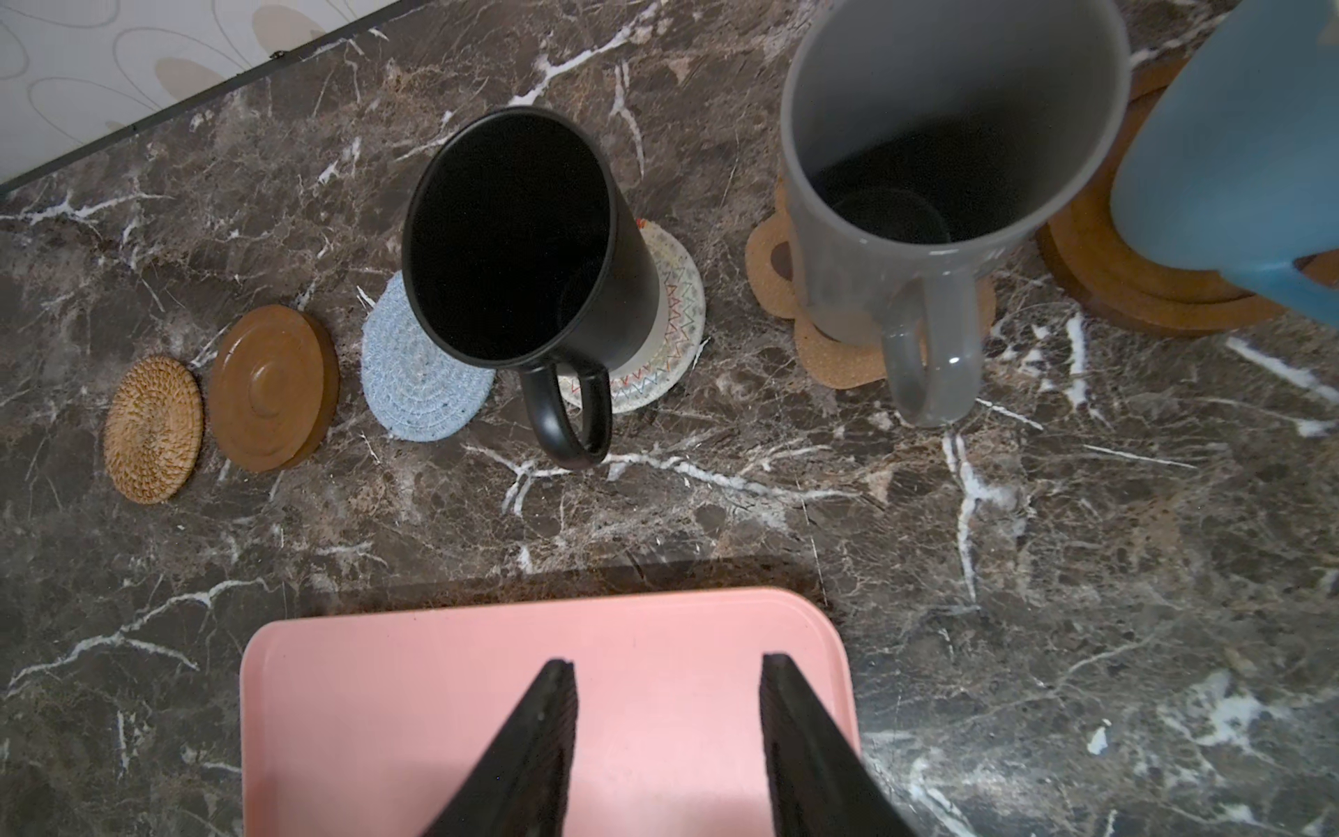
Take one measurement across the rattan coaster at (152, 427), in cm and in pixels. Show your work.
Actual span ~ 10.7 cm
Edges: (132, 500), (177, 359)
Span in the image = sqrt((177 - 132)**2 + (500 - 359)**2) = 148 px
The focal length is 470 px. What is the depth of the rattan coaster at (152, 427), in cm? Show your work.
Distance from the camera = focal length * actual span / span in the image = 470 * 10.7 / 148 = 34.0 cm
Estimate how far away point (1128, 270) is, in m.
0.199
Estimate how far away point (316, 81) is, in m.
0.352
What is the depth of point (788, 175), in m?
0.131
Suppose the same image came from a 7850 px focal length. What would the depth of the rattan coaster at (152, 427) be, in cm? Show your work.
Distance from the camera = focal length * actual span / span in the image = 7850 * 10.7 / 148 = 567.5 cm
